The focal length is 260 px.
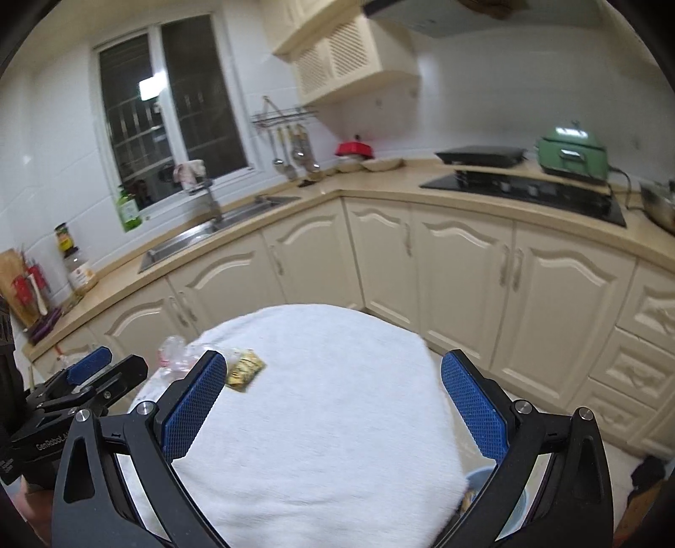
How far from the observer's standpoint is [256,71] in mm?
1291

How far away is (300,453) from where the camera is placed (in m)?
0.266

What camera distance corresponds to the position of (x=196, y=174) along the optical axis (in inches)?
45.13

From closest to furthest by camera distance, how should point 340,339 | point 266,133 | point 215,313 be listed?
point 340,339
point 215,313
point 266,133

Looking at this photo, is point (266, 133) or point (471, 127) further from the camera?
point (266, 133)

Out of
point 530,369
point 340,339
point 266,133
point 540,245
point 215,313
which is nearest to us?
point 340,339

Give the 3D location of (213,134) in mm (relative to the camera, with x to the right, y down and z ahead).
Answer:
(-734, -889, 1334)

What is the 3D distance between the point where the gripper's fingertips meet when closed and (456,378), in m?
0.063

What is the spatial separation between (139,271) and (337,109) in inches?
65.93

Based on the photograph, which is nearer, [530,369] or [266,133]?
[530,369]

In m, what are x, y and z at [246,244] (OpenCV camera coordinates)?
(-0.339, -0.130, 1.007)

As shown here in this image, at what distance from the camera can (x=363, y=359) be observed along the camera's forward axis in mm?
385

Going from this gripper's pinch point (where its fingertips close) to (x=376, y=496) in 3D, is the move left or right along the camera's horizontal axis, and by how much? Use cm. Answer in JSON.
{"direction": "right", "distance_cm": 4.8}

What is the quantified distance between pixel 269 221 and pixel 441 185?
693 millimetres

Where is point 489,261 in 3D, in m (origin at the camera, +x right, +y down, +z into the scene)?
(0.512, -0.048, 0.725)

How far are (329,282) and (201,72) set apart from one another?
1604 millimetres

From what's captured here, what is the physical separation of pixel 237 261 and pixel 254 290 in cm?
14.9

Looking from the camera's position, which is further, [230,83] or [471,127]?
[230,83]

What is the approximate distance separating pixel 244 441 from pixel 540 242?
0.809 m

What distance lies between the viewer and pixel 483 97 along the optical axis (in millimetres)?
851

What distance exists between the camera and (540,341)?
645mm

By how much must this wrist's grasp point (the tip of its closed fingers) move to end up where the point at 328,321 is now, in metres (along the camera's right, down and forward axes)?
(-0.005, 0.048, 0.358)

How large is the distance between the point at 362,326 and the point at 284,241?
73.9 centimetres

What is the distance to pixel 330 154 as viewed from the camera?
1.728 meters

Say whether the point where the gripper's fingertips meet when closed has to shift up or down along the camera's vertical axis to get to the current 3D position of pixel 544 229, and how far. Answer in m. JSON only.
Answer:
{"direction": "up", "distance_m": 0.163}

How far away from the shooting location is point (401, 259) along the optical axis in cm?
108.3

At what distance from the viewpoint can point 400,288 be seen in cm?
117.3
